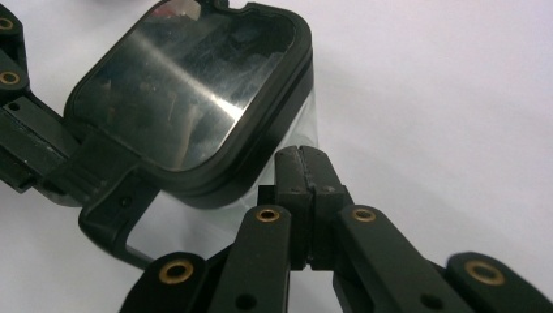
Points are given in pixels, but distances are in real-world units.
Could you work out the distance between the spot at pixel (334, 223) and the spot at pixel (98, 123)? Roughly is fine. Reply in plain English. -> Straight-line distance, the spot at pixel (334, 223) to the spot at pixel (98, 123): 9 centimetres.
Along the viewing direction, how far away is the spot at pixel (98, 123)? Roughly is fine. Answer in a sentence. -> The distance between the camera and the spot at pixel (98, 123) comes out to 10 centimetres.
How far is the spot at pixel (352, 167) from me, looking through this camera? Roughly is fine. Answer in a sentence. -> The spot at pixel (352, 167) has a depth from the camera of 15 centimetres.
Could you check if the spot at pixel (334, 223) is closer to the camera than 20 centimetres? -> yep
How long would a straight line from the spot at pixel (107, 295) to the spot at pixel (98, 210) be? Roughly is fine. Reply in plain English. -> Straight-line distance, the spot at pixel (107, 295) to the spot at pixel (98, 210): 9 centimetres.
